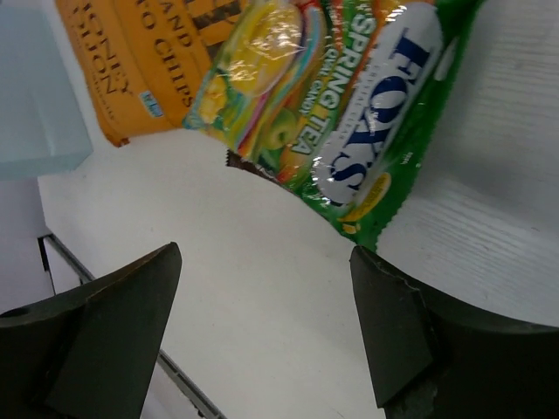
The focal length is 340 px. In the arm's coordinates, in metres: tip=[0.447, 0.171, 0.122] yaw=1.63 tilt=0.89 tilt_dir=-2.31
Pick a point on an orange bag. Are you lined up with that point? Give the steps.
Orange bag: at (146, 52)
Where the gripper would land if it went straight down: (331, 224)
Error right in the image ≈ -0.185 m
Error up in the image ≈ 0.104 m
Image right, in the arm's axes = (cos(yaw), sin(yaw)) = (cos(1.63), sin(1.63)) = (-0.059, 0.998)
Image up, in the arm's axes = (-sin(yaw), cos(yaw)) = (-0.998, -0.059)
Move = error right · image right + error up · image up = -0.185 · (-0.059, 0.998) + 0.104 · (-0.998, -0.059) = (-0.093, -0.191) m
New position = tip + move = (0.447, 0.171) + (-0.093, -0.191) = (0.354, -0.020) m
Distance to move = √((-0.093)² + (-0.191)²) = 0.212 m
Lined up (within 0.02 m)? 0.212 ≥ 0.02, so no
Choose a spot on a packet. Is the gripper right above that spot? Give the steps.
Packet: at (325, 92)
Where the gripper would land if it went straight down: (331, 224)
Error right in the image ≈ -0.007 m
Error up in the image ≈ 0.069 m
Image right, in the arm's axes = (cos(yaw), sin(yaw)) = (cos(1.63), sin(1.63)) = (-0.059, 0.998)
Image up, in the arm's axes = (-sin(yaw), cos(yaw)) = (-0.998, -0.059)
Move = error right · image right + error up · image up = -0.007 · (-0.059, 0.998) + 0.069 · (-0.998, -0.059) = (-0.068, -0.011) m
New position = tip + move = (0.447, 0.171) + (-0.068, -0.011) = (0.379, 0.160) m
Distance to move = √((-0.068)² + (-0.011)²) = 0.069 m
Lined up (within 0.02 m)? 0.069 ≥ 0.02, so no
